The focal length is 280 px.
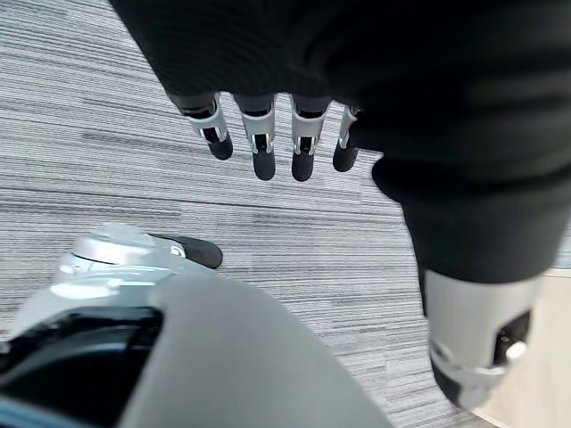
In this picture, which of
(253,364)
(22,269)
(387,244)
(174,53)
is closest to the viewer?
(174,53)

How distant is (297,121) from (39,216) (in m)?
0.508

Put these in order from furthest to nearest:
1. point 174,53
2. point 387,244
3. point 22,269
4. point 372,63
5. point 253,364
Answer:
point 387,244
point 22,269
point 253,364
point 174,53
point 372,63

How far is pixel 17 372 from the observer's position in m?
0.092

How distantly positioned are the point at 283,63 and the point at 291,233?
50.9 cm

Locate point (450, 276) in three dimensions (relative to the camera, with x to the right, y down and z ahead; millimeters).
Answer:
(35, 10, 62)

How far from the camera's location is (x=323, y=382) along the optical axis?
4.32 inches

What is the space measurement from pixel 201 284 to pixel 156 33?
10.3 centimetres

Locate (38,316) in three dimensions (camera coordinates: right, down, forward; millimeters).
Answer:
(-110, 38, 122)

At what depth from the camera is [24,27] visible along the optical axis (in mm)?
444

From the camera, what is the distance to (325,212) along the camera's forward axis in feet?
1.966

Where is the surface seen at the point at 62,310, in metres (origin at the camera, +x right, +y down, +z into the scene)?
(-0.099, 0.035, 0.122)

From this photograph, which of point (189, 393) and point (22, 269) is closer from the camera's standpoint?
point (189, 393)

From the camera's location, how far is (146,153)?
499mm

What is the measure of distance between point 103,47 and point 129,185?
0.242 meters

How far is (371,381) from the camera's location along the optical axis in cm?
62.3

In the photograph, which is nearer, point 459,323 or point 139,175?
point 459,323

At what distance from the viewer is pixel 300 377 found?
99mm

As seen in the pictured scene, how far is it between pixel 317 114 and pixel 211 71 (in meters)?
0.075

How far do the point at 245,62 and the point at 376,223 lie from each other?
0.615 metres

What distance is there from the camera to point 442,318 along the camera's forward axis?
6.7cm

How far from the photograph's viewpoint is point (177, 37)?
6.2cm
